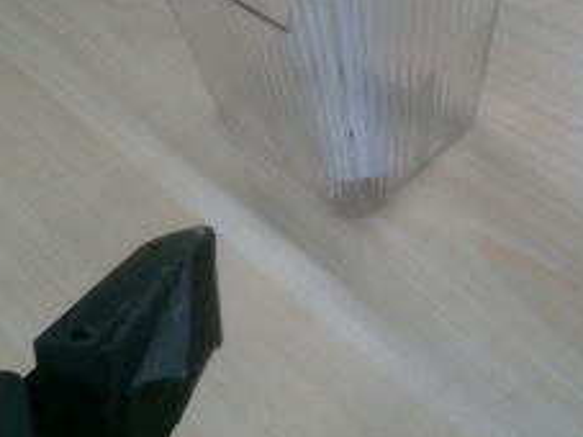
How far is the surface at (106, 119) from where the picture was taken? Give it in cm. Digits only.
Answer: 28.2
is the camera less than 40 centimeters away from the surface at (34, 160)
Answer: Yes.
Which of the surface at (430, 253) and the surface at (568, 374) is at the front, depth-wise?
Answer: surface at (568, 374)
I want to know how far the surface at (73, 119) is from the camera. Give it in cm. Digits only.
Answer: 28.6
